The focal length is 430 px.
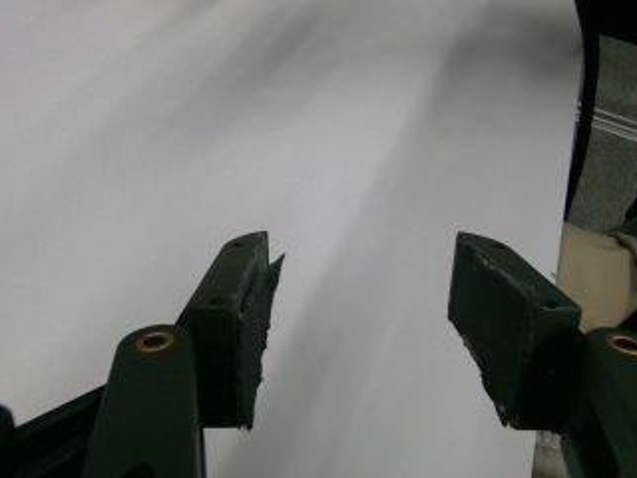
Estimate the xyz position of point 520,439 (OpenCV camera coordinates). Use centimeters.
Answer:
(8.6, 8.5, 18.1)

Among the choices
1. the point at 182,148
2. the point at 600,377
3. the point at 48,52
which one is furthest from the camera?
the point at 48,52

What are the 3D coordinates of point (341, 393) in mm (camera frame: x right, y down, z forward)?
(10, 67, 188)

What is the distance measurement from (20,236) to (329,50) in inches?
8.98

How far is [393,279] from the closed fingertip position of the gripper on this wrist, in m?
0.109

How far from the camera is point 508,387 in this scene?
7.7 cm

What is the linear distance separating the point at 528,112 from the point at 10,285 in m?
0.321

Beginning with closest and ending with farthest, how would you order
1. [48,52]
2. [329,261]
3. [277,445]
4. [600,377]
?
1. [600,377]
2. [277,445]
3. [329,261]
4. [48,52]

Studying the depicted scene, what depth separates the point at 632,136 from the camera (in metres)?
1.139

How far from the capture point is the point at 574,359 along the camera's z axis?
0.234ft

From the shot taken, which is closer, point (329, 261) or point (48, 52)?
point (329, 261)

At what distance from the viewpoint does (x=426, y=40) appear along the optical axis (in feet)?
1.074

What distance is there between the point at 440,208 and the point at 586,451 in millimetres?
187

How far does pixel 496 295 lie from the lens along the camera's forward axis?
8.3cm

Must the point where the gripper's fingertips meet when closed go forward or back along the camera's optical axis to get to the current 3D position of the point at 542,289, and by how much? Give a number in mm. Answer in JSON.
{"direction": "back", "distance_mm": 38}

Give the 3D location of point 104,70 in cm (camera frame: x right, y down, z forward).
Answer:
(-14.2, -11.2, 28.7)

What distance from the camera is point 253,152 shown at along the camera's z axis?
25.7 cm

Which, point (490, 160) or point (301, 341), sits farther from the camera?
point (490, 160)

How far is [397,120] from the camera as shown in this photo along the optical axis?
279 millimetres

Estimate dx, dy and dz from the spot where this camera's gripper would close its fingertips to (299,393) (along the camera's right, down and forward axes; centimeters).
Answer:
(-1.9, 5.9, 7.3)

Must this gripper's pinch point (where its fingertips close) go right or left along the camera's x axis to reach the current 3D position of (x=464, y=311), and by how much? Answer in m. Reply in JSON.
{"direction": "right", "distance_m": 0.021}

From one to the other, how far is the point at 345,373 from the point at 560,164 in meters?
0.193

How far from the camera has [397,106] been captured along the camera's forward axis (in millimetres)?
286

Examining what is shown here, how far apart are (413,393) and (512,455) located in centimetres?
4.7

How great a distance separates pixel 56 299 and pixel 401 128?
214 millimetres

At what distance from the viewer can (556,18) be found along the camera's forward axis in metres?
0.358

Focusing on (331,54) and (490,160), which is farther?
(331,54)
